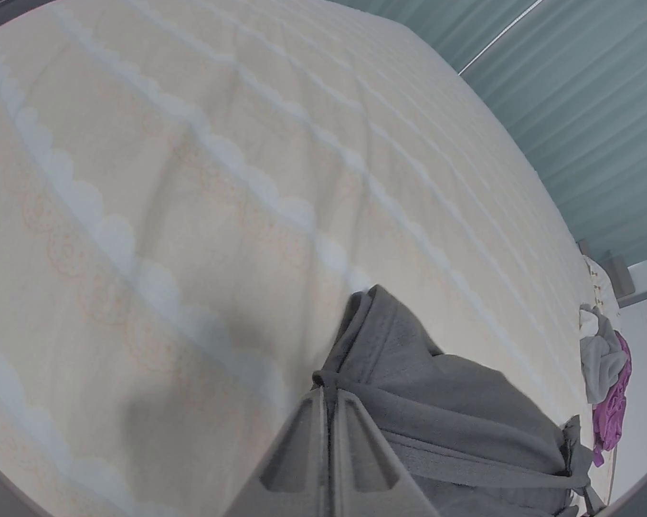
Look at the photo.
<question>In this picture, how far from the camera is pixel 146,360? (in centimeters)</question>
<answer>8.1</answer>
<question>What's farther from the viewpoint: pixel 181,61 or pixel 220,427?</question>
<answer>pixel 181,61</answer>
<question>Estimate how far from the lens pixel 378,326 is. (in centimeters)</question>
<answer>13.0</answer>
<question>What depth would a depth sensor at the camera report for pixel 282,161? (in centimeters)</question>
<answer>15.1</answer>
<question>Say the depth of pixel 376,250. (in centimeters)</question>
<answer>16.2</answer>
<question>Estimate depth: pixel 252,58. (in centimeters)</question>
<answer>18.6</answer>
